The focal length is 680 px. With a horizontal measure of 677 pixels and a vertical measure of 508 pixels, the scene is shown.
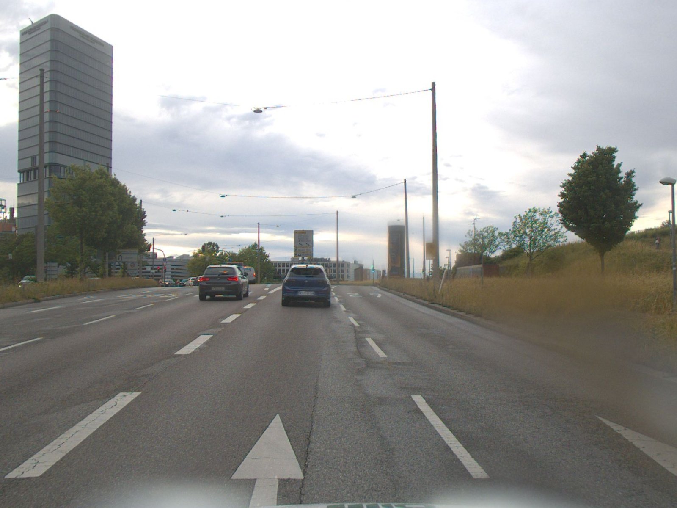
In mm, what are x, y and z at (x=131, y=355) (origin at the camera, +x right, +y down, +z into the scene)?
(-3200, 1500, 10619)

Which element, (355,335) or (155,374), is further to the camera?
(355,335)

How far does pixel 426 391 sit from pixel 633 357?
13.2 feet

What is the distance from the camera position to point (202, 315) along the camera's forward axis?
18.5 metres

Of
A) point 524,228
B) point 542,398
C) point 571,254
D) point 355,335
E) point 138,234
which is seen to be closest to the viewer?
point 542,398

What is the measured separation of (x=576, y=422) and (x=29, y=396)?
5746 mm

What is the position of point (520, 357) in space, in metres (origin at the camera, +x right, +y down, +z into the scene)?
(2.89, 1.56, 10.84)

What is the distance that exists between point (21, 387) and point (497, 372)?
5942 mm

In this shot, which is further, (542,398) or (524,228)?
(524,228)

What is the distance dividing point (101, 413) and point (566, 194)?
3319cm

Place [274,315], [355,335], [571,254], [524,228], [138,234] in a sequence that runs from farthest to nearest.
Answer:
[571,254] → [138,234] → [524,228] → [274,315] → [355,335]

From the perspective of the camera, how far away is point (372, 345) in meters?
11.9

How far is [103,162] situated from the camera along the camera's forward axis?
5970 cm

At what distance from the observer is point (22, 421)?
6.39 m

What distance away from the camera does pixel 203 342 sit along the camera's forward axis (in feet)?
39.7

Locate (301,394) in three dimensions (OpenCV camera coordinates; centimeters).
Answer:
(-41, 148, 752)

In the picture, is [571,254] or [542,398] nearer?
[542,398]

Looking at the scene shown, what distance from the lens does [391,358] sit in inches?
408

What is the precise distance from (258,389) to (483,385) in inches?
104

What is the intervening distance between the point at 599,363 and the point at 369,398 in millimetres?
4635

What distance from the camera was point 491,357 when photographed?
1054cm

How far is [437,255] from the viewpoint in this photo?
126ft

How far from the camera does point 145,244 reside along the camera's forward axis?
73.7m
